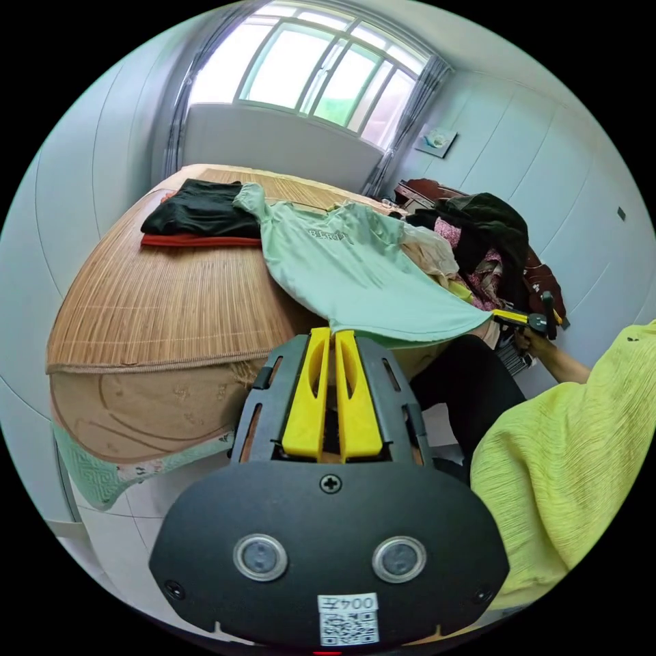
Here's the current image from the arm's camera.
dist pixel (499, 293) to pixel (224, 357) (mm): 1238
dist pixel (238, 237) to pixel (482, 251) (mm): 1120
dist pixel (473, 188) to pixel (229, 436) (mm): 2825
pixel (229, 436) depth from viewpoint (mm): 341
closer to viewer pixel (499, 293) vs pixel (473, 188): pixel (499, 293)
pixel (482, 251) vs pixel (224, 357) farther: pixel (482, 251)
